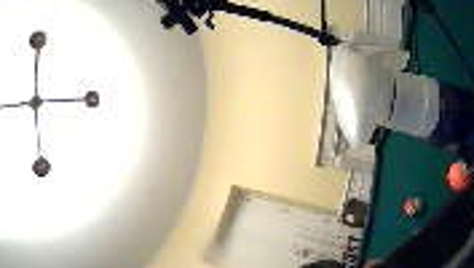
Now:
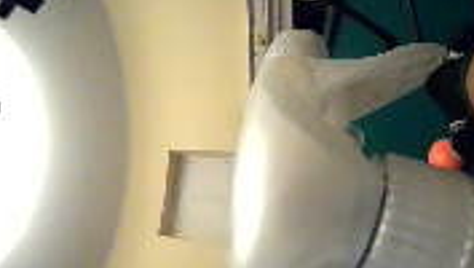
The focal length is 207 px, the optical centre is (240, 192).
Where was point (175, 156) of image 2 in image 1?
[236, 191]
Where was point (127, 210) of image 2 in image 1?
[178, 227]
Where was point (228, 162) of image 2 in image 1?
[284, 207]
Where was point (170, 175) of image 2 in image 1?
[227, 208]
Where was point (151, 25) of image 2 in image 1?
[239, 69]
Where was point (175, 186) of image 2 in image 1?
[228, 221]
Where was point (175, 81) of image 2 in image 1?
[251, 123]
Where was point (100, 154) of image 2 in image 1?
[170, 170]
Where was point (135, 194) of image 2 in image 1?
[190, 215]
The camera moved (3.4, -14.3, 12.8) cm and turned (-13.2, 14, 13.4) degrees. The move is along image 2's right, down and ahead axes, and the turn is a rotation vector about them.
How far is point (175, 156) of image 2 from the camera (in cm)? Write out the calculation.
Match in image 1: (236, 191)
Lens distortion: small
With the camera's turn undone = (236, 191) rotated by (13.2, -14, -13.4) degrees = (178, 149)
Disparity in y = 149 − 156 = -7 px, too small to triangulate
Depth by eye ≈ 358.4 cm
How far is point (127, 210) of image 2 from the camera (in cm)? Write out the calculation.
Match in image 1: (178, 227)
Lens distortion: too large to triangulate
Depth by eye ≈ 357.1 cm
